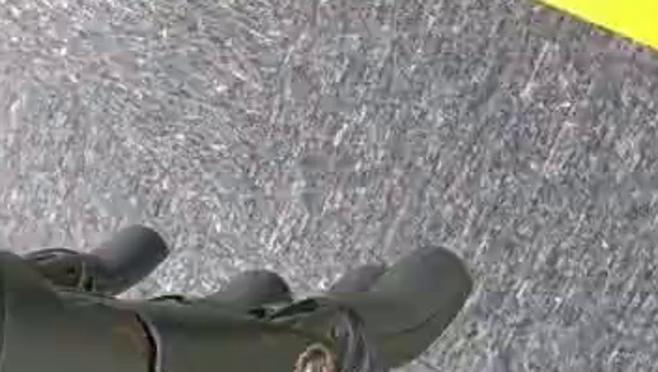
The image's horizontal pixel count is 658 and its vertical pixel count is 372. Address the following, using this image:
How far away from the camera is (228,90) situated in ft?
2.58

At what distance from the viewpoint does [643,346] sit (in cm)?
62.5

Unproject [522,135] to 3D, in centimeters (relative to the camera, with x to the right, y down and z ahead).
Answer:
(14.8, -4.0, 64.3)

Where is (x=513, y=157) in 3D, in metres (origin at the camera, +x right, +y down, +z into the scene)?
(0.142, -0.023, 0.651)

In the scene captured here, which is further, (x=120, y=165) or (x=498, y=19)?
(x=120, y=165)

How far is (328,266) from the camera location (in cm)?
75.9

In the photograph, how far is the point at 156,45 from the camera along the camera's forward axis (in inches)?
32.57

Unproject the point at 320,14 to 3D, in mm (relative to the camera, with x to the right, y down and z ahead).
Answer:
(-8, -155, 718)

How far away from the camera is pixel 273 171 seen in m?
0.77

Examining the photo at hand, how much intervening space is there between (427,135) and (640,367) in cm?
23.4

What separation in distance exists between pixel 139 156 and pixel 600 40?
19.08 inches

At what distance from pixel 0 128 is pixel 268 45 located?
42.8 cm

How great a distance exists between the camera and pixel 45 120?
934 millimetres

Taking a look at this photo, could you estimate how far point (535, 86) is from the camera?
2.073ft

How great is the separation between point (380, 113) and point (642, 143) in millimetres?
209

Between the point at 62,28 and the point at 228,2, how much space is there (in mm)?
245

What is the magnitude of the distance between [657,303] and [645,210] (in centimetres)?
6.8

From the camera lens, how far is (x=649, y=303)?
0.62 metres

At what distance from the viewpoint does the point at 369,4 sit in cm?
69.2

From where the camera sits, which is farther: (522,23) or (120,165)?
(120,165)

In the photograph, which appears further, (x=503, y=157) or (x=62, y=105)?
(x=62, y=105)
